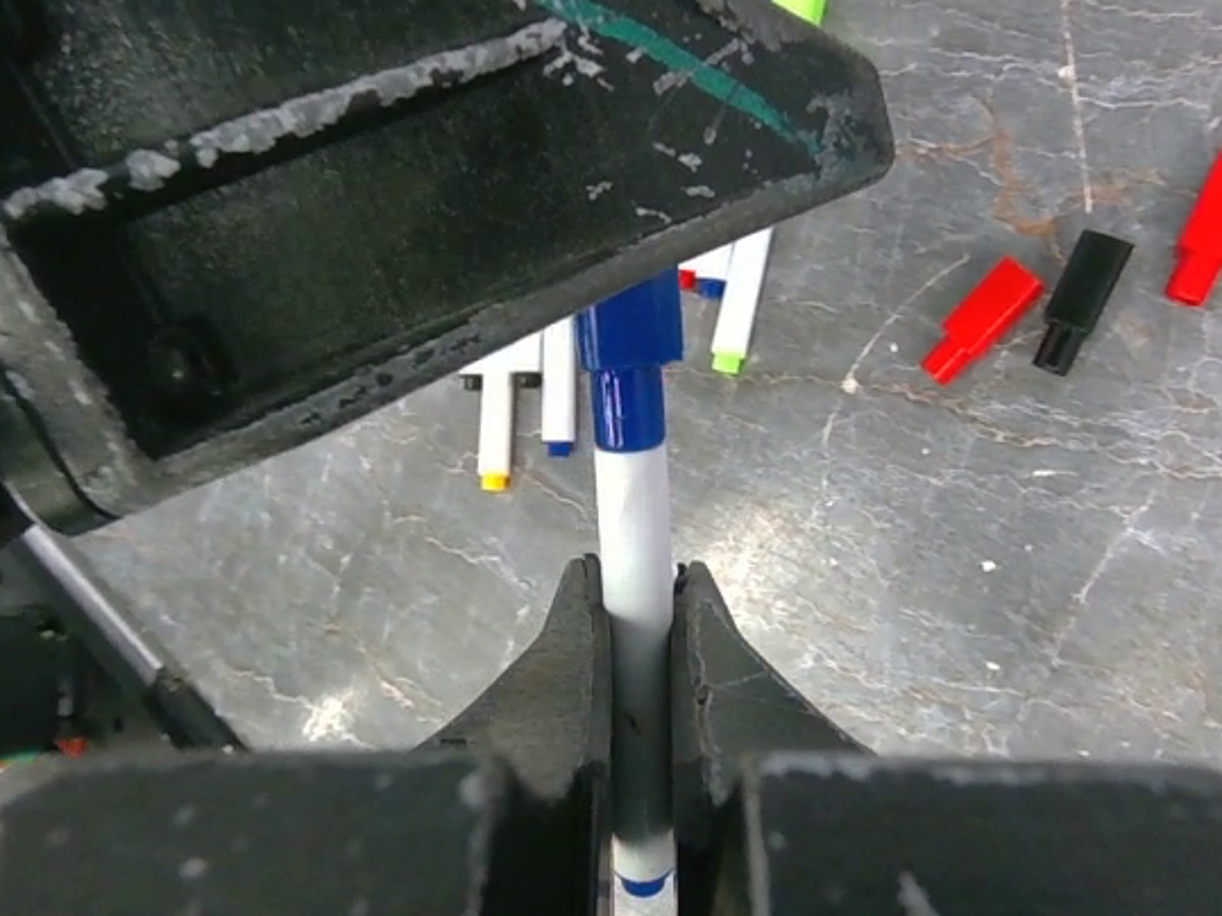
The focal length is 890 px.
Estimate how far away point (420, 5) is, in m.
0.077
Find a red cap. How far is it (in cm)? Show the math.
Location: (1000, 300)
Opposite edges: (927, 371), (1028, 270)
Span in the image = sqrt((1028 - 927)^2 + (371 - 270)^2) = 143 px
Physical span ≈ 3.3 cm
Distance = focal length * physical span / span in the image = 890 * 3.3 / 143 = 20.5 cm
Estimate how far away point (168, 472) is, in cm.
7.1
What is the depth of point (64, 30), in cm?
7.0
